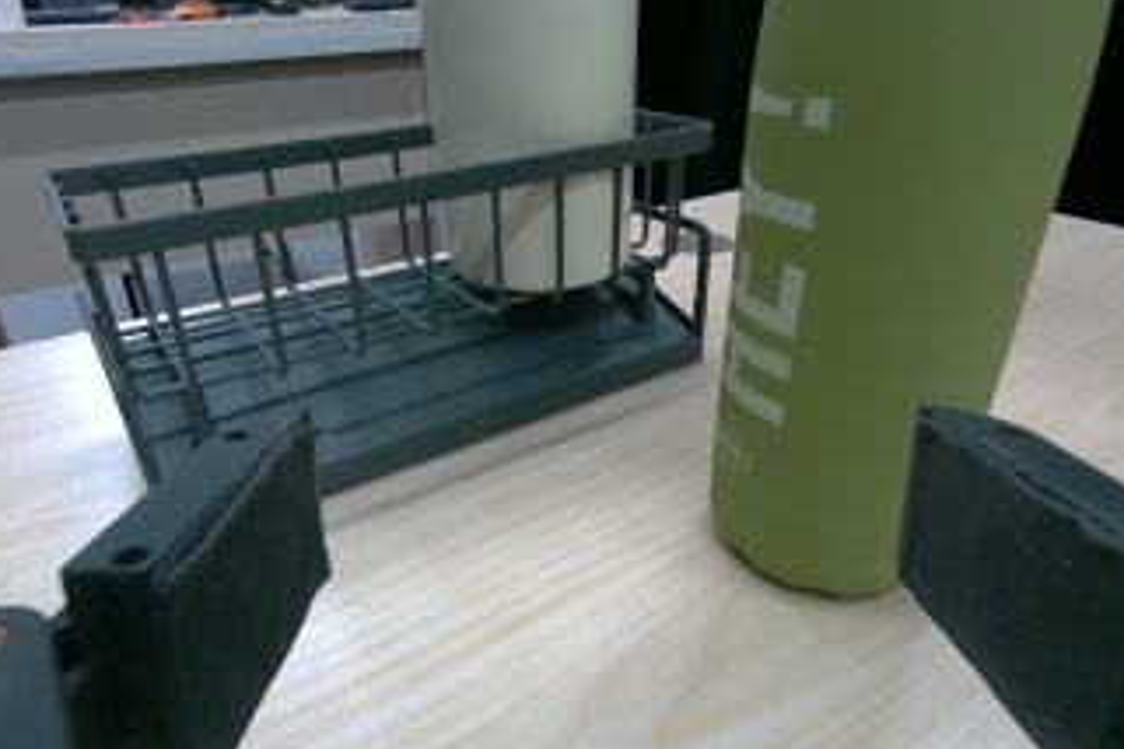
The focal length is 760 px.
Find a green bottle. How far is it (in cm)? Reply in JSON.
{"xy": [926, 68], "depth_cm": 14.5}
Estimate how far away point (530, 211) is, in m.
0.282
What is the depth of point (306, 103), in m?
1.479
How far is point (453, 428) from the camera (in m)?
0.285
